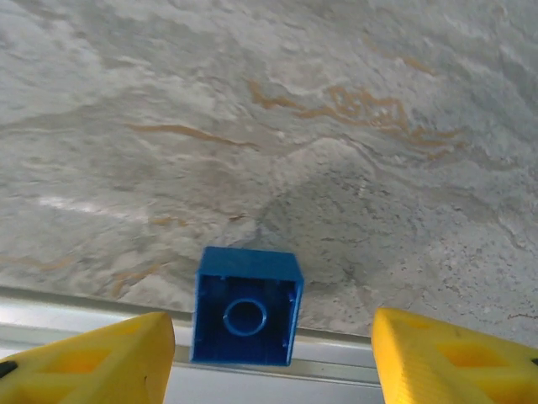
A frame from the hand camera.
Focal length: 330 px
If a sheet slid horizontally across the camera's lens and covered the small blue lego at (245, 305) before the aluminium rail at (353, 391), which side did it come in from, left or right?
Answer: left
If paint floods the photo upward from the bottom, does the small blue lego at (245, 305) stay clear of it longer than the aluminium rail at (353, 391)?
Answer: yes
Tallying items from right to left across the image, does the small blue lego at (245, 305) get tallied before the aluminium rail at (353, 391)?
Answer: no
